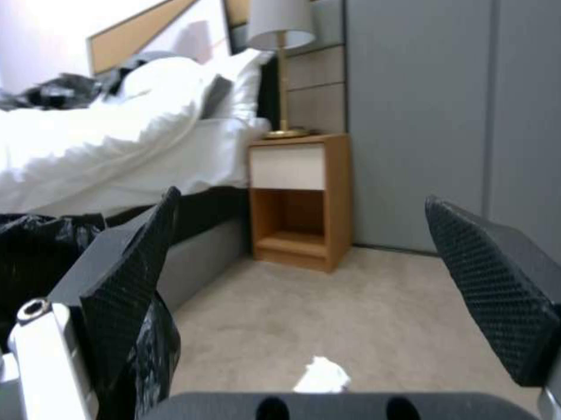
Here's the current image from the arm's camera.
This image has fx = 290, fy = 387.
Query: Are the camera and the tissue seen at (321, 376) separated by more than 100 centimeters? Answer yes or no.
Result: No
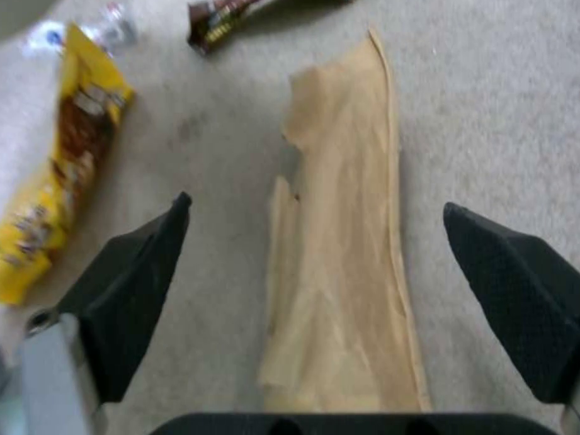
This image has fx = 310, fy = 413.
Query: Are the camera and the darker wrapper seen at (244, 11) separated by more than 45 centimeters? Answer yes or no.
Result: No
